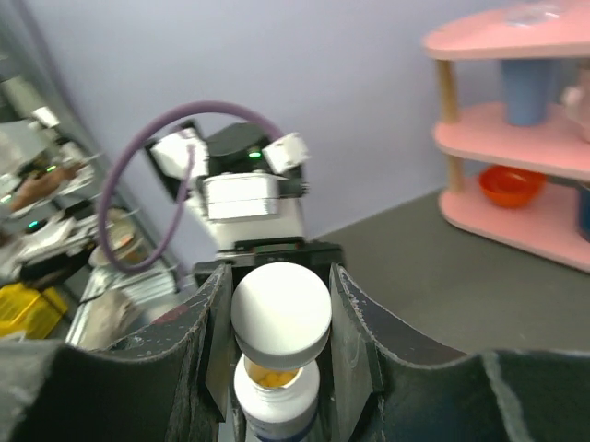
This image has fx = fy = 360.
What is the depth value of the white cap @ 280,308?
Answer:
The white cap @ 280,308 sits about 5.3in away.
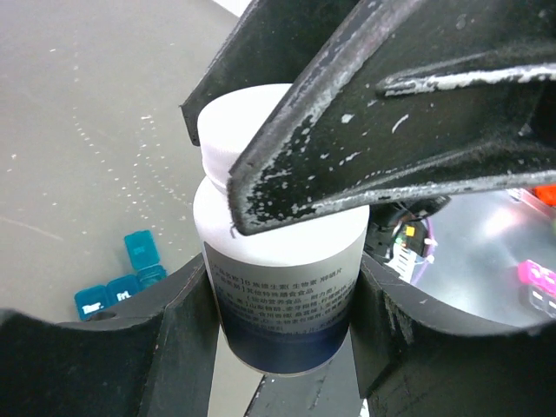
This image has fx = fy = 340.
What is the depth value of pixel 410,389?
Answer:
Pixel 410,389 sits about 2.8in away.
